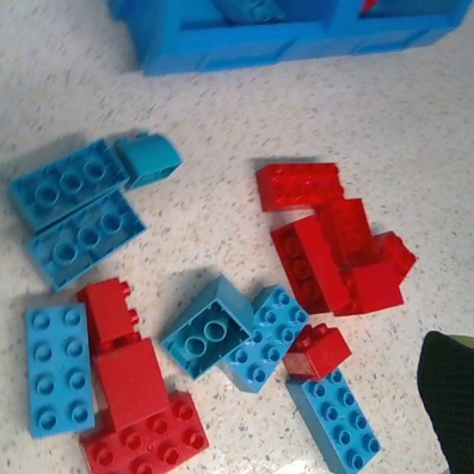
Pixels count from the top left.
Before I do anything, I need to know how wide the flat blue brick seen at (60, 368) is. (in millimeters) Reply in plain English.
Around 32 millimeters across.

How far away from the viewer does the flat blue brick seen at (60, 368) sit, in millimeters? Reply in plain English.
It's roughly 242 millimeters from the lens.

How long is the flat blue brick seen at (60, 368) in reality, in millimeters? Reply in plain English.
Around 63 millimeters, longest side.

